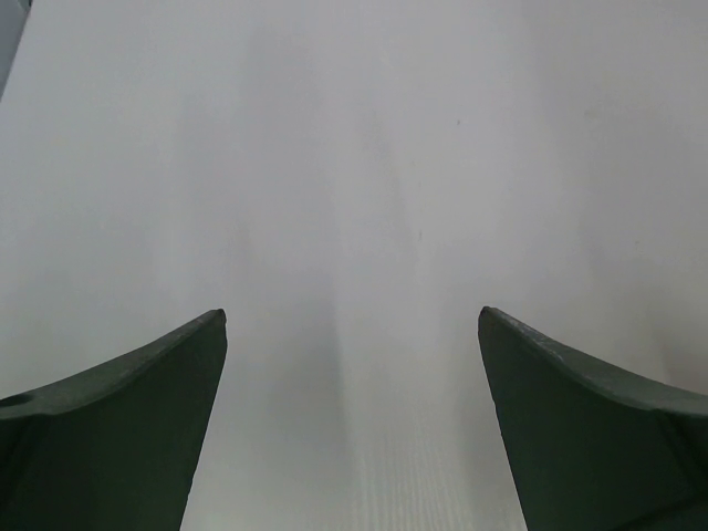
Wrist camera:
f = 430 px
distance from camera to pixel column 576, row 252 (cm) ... 28
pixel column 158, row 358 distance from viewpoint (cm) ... 10
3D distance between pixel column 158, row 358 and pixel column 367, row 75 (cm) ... 30
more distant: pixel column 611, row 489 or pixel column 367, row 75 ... pixel column 367, row 75
